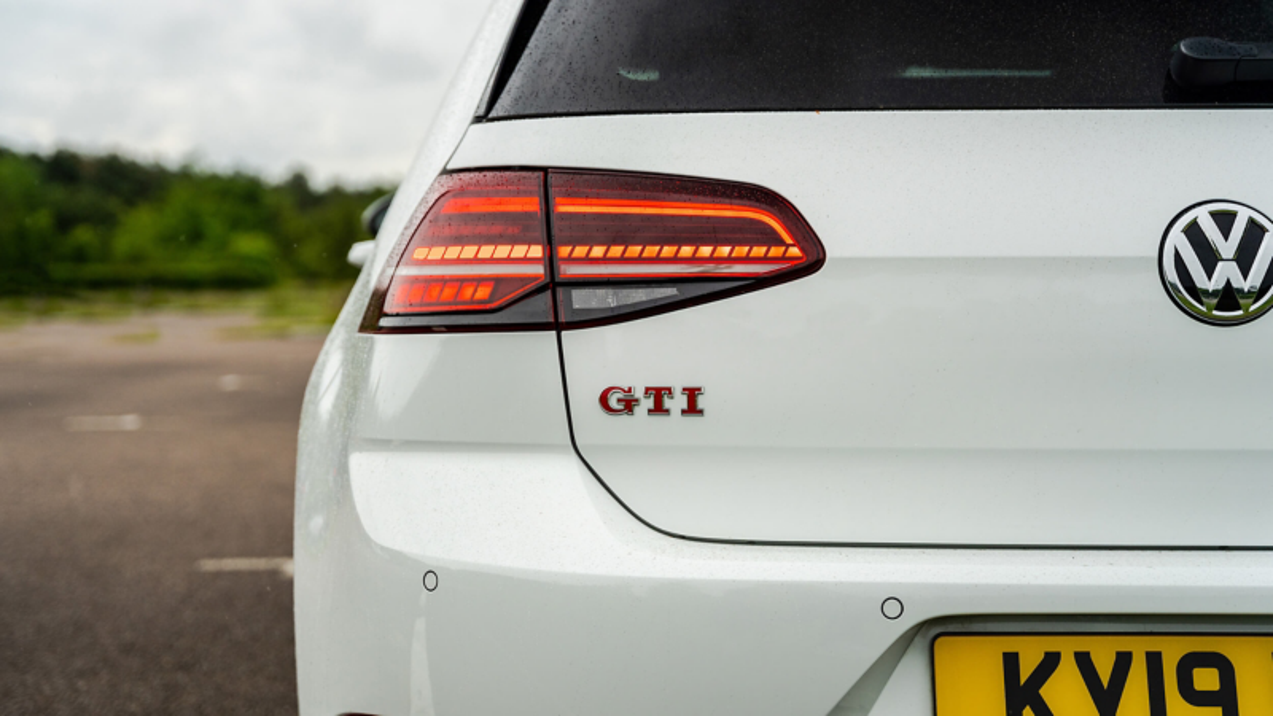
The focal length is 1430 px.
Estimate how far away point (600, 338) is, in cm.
128.0
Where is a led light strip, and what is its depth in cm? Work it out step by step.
Position in the image: (675, 252)
Edges: (557, 252), (802, 252)
Size in the image = 802 − 557 = 245 px
Physical size ≈ 22.1 cm
Depth = focal length × physical size / size in the image = 1430 × 22.1 / 245 = 129.0 cm
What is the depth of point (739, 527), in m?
1.265
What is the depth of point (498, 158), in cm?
133.1
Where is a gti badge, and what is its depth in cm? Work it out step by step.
Position in the image: (656, 396)
Edges: (600, 400), (699, 400)
Size in the image = 699 − 600 = 99 px
Physical size ≈ 8.8 cm
Depth = focal length × physical size / size in the image = 1430 × 8.8 / 99 = 127.1 cm
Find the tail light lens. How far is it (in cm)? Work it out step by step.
Position in the image: (583, 249)
Edges: (385, 271), (812, 233)
Size in the image = √((812 − 385)² + (271 − 233)²) = 429 px
Physical size ≈ 38.6 cm
Depth = focal length × physical size / size in the image = 1430 × 38.6 / 429 = 128.7 cm
